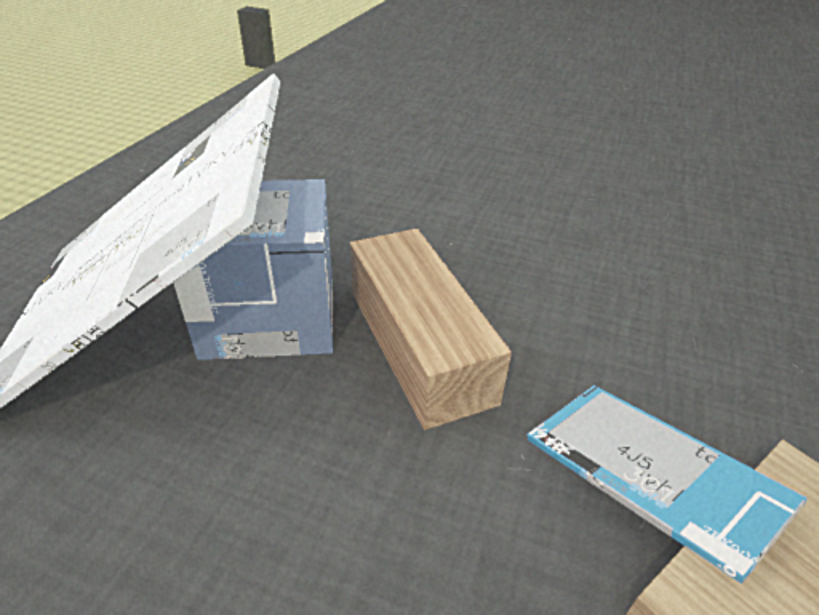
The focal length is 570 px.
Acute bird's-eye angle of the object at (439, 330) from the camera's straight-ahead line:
24°
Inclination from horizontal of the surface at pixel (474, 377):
90°
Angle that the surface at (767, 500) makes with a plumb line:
77°
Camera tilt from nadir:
49°
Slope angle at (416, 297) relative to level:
0°
